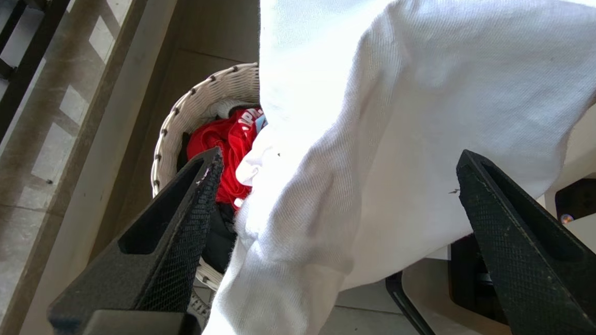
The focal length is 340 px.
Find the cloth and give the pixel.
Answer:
(418, 86)

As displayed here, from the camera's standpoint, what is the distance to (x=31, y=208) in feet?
1.679

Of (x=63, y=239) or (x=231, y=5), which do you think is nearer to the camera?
(x=63, y=239)

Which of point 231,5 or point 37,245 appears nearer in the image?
point 37,245

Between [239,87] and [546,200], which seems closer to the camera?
[546,200]

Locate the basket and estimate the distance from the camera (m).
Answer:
(197, 105), 0.568 m

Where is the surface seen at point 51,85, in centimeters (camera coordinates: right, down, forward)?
(-41.2, -13.7, 57.4)

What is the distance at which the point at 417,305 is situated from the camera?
57.2cm

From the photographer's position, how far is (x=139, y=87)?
0.780m

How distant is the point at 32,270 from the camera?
50.1 centimetres

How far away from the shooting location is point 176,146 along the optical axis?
555 millimetres

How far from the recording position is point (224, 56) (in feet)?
3.273

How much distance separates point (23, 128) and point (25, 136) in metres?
0.014

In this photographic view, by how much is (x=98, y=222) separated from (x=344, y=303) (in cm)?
57.3

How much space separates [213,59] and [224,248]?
664 millimetres

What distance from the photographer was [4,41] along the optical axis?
0.531 metres

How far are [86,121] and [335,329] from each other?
671 millimetres

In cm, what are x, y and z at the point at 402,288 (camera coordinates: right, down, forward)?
(18.4, 21.3, 57.8)

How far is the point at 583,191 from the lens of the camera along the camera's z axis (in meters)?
0.439
